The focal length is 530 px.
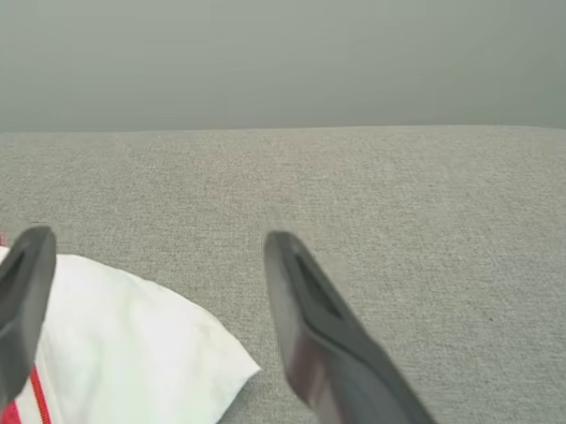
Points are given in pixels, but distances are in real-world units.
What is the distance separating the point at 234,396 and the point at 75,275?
0.315 ft

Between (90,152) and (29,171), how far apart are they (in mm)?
55

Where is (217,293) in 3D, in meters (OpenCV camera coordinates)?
(-0.035, 0.045, 0.290)

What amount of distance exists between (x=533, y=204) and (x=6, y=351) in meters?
0.38

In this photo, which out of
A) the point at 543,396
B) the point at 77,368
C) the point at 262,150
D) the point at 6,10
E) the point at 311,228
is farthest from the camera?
the point at 6,10

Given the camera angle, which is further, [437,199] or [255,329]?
[437,199]

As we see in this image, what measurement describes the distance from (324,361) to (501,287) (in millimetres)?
261

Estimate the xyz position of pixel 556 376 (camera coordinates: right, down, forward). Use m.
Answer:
(0.121, 0.074, 0.277)

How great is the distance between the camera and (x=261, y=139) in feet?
1.49

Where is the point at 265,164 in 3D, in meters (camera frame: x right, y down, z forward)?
(-0.013, -0.036, 0.407)

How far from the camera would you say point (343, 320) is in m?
0.09

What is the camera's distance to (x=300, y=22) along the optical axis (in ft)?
1.96

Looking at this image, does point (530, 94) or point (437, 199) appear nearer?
point (437, 199)

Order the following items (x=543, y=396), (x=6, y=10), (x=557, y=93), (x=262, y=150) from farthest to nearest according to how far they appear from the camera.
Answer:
(x=557, y=93) > (x=6, y=10) > (x=262, y=150) > (x=543, y=396)

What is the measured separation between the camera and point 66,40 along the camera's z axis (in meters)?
0.60

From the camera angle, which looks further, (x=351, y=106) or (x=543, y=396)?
(x=351, y=106)

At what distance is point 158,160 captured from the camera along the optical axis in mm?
403

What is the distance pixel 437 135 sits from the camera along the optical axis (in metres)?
0.48

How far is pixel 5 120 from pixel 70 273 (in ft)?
1.71

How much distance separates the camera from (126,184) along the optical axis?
1.213 ft

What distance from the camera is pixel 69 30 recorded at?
0.59m

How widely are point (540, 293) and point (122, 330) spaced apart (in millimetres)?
222

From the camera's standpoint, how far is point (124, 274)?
268 millimetres
